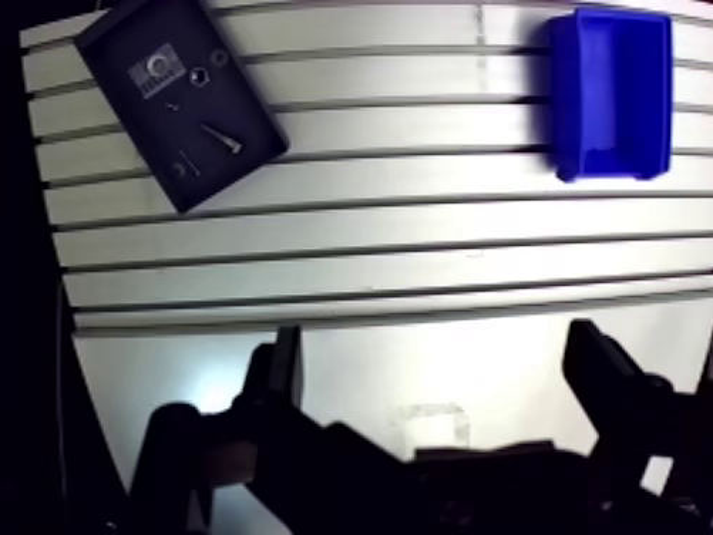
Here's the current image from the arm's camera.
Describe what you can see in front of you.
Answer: A pale, slatted work surface holds a dark tray with a few small parts in it at the upper left, and an empty bright blue bin at the upper right. Below the slats is a plain pale area with a bright glare on it. The black gripper fingers reach in from the bottom of the view.
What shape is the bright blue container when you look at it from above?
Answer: Roughly rectangular.
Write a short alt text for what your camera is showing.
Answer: A black gripper over a pale slatted surface with a dark tray of small parts and a blue bin.
Looking at this photo, what's the depth of the surface at x=238, y=191, in m? Format: JSON
Answer: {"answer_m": 0.533}
What is the distance between the camera and the spot seen at x=219, y=140, in m? Format: JSON
Answer: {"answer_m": 0.505}
